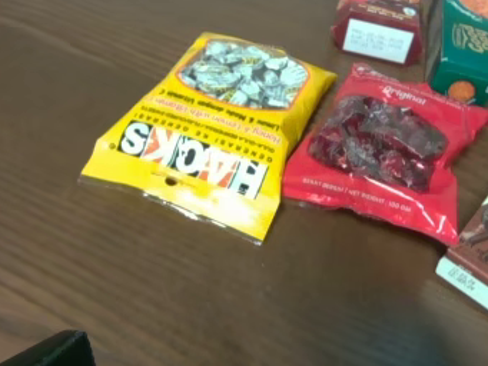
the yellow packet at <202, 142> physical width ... 9.9 centimetres
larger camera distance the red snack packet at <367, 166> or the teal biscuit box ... the teal biscuit box
